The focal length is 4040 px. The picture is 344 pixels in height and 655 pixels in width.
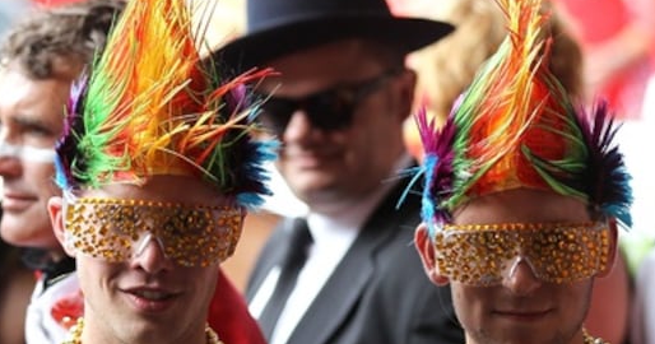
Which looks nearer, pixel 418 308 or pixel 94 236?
pixel 94 236

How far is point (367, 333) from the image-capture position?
9.53m

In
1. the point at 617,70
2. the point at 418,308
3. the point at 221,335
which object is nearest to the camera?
the point at 221,335

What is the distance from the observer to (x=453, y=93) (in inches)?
427

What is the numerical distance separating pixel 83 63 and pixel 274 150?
5.15ft

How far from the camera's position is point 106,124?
21.9 feet

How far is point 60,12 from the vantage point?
858 centimetres

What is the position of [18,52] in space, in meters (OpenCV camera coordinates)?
(-0.65, -0.25, 8.47)

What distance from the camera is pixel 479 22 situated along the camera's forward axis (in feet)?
36.2

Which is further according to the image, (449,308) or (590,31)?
(590,31)

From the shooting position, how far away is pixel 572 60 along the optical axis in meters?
10.7

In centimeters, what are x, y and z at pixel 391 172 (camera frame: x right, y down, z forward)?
(16, 0, 1009)

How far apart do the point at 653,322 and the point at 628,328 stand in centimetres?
19

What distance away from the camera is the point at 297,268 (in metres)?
10.5

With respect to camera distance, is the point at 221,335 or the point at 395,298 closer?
the point at 221,335

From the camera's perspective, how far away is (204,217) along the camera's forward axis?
662 centimetres

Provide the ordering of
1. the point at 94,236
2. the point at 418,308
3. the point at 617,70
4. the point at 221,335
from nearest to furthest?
1. the point at 94,236
2. the point at 221,335
3. the point at 418,308
4. the point at 617,70

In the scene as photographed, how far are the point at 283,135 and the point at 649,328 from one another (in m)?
1.60

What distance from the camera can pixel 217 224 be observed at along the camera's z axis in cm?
666

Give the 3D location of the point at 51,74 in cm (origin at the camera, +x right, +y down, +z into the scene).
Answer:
(-57, -20, 837)

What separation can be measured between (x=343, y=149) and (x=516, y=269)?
3.10 meters

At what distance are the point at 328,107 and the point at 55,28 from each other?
1.52 m

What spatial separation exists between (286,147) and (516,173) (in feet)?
9.92
